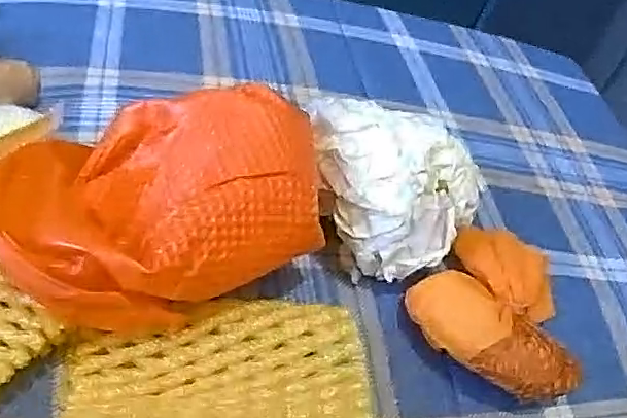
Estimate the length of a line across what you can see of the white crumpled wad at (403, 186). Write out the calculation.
True span ≈ 5.3 cm
Endpoints: (382, 106), (425, 268)
Apparent span = √((425 − 382)² + (268 − 106)²) = 168 px
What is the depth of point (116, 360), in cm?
16.0
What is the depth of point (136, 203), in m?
0.165
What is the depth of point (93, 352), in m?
0.161
